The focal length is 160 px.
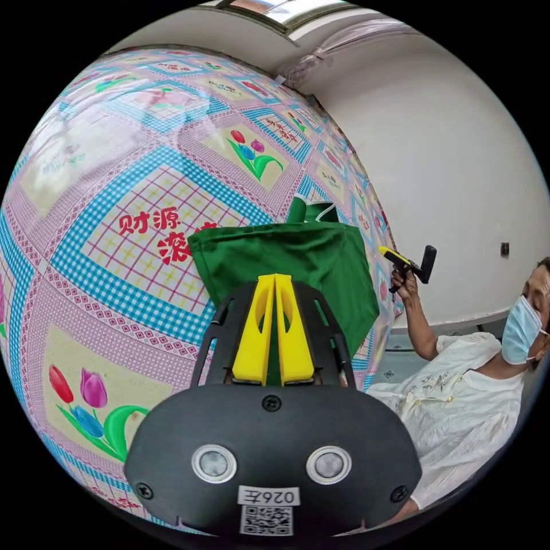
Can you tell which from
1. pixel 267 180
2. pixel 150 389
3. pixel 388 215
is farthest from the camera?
pixel 388 215

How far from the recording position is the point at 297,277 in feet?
1.155

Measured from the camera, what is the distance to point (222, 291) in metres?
0.234

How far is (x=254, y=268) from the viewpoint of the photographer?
10.97 inches

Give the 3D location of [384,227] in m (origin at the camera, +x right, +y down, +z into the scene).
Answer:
(0.955, -0.467, 1.215)

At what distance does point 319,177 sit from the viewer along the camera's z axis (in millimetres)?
579

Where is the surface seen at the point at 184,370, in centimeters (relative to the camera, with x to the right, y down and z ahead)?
(-13.2, 12.9, 18.4)

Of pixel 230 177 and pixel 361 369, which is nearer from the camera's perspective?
pixel 230 177

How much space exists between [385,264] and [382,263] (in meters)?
0.092

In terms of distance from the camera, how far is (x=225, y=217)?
0.275 meters

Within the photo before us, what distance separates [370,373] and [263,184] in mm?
890

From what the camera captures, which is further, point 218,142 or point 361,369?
point 361,369

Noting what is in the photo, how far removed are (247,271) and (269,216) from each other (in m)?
0.153

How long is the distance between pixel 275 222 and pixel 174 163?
0.814 feet

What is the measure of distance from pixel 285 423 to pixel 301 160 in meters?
0.691

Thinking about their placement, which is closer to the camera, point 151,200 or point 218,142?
point 151,200

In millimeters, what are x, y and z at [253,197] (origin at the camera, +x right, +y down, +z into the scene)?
(-54, -180, 323)

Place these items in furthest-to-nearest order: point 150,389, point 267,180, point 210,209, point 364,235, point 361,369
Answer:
point 364,235 > point 361,369 > point 267,180 > point 210,209 > point 150,389

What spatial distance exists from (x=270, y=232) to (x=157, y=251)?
7.77 inches

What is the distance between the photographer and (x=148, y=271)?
181 mm

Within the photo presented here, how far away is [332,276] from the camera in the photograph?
1.489 feet

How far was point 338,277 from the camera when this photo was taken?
0.477 metres

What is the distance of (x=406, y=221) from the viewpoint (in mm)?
1077
